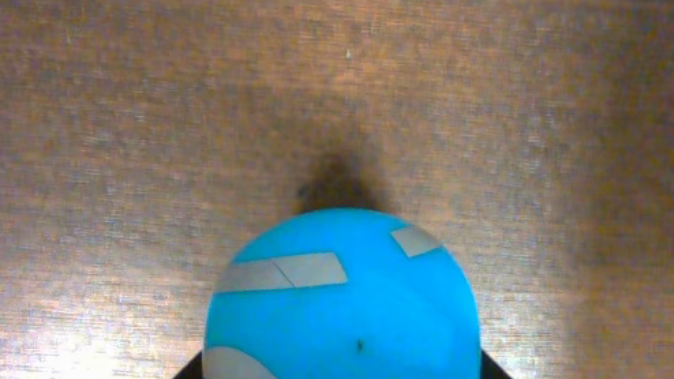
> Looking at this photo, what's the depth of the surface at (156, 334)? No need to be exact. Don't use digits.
Twelve centimetres.
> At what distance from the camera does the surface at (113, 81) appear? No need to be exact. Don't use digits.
Eleven centimetres.
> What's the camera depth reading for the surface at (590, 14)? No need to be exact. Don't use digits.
Eleven centimetres.
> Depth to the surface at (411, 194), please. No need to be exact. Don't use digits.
Eleven centimetres.
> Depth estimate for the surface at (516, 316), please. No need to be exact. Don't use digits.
Twelve centimetres.
